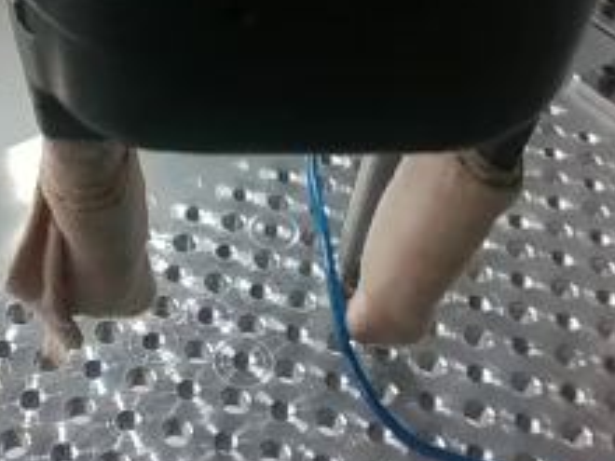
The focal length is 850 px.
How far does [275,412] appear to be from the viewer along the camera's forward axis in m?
0.248

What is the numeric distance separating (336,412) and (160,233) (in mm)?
87

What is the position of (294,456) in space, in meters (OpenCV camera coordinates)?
(-0.004, 0.064, 0.239)

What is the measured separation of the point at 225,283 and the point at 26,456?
0.277 ft

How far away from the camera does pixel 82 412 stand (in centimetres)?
23.7

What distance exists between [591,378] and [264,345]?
10.1 centimetres

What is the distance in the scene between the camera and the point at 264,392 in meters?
0.251

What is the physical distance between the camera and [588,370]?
27.7 cm

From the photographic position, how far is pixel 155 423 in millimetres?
239

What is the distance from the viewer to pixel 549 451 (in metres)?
0.254

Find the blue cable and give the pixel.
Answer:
(348,342)

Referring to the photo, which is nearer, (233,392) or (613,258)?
(233,392)

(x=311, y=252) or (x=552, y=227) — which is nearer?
(x=311, y=252)

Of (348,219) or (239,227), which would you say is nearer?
(348,219)

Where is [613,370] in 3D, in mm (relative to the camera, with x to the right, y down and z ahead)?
(96, 44, 280)

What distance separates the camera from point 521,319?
0.955ft

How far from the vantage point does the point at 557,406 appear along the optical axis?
0.265 metres

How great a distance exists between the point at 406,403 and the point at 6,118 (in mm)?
191
